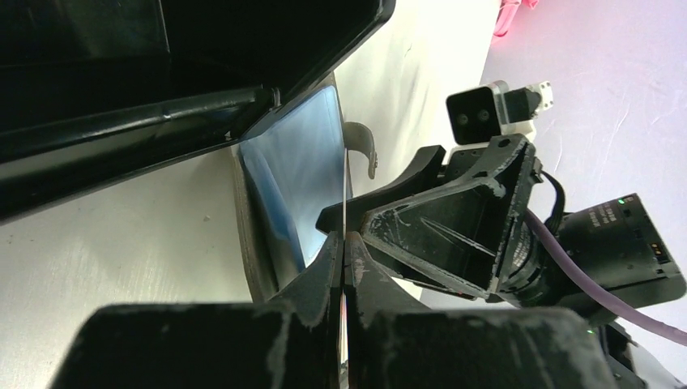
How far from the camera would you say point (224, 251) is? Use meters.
The depth is 0.167 meters.

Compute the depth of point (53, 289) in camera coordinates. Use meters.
0.106 meters from the camera.

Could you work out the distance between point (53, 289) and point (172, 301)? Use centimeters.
Roughly 4.9 centimeters in a straight line.

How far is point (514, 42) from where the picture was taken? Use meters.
I'd estimate 0.686 meters.

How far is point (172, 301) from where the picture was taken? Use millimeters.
I'd say 150 millimeters.

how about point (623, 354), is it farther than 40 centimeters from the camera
No

